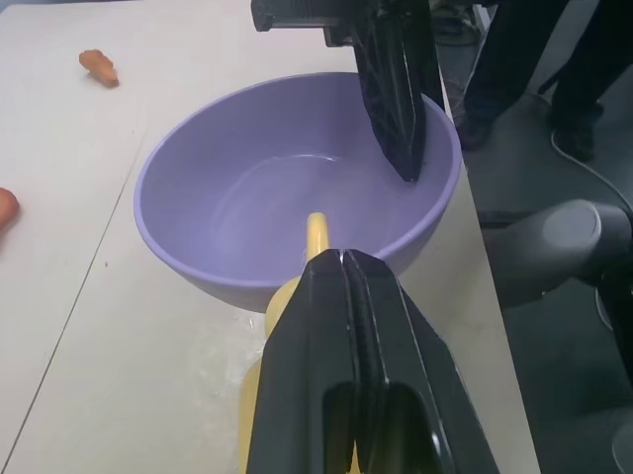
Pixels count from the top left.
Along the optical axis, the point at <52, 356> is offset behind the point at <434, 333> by 25cm.
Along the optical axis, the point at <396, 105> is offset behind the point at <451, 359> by 11cm.
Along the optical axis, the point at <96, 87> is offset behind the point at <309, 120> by 33cm.
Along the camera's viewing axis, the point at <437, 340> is 6cm out.
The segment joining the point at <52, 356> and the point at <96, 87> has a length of 41cm.
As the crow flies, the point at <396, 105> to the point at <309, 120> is 7cm.
